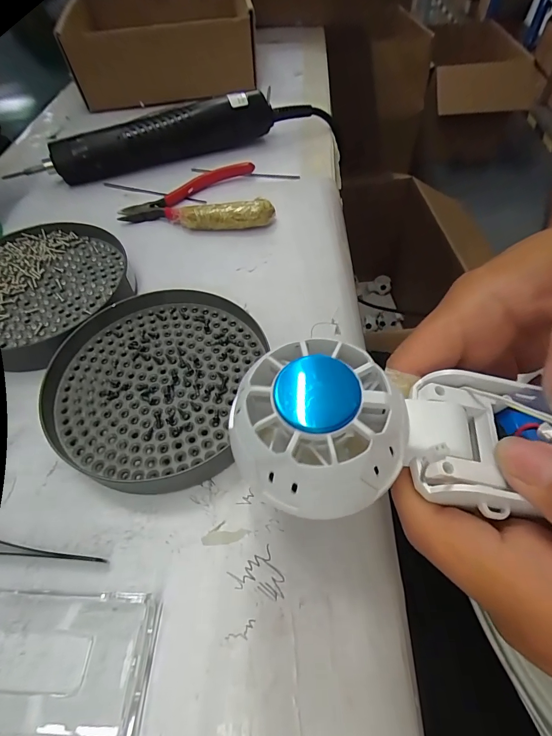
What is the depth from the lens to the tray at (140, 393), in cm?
19.4
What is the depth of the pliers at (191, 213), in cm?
28.5
